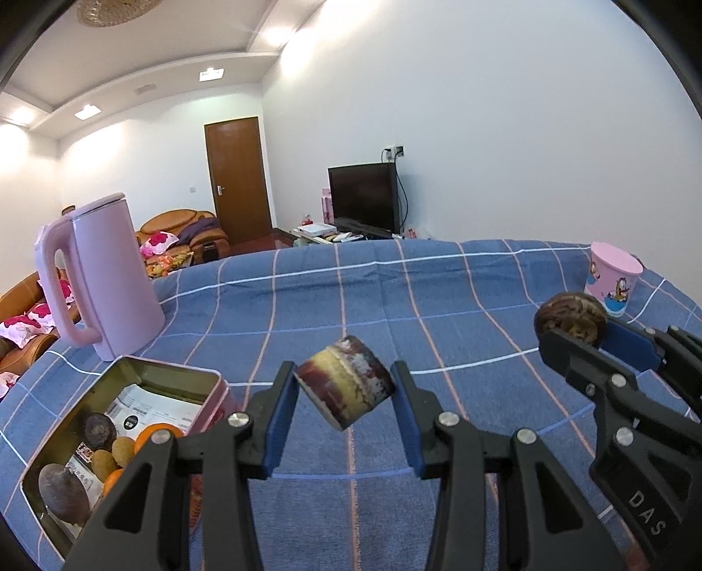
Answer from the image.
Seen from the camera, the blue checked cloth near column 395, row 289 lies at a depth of 13 inches.
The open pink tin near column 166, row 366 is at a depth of 8 inches.
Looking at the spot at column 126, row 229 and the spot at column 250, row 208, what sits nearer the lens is the spot at column 126, row 229.
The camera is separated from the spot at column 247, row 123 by 134 inches.
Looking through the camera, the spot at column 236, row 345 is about 11 inches away.
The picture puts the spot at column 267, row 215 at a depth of 164 inches.
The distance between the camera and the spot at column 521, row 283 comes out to 13 inches.
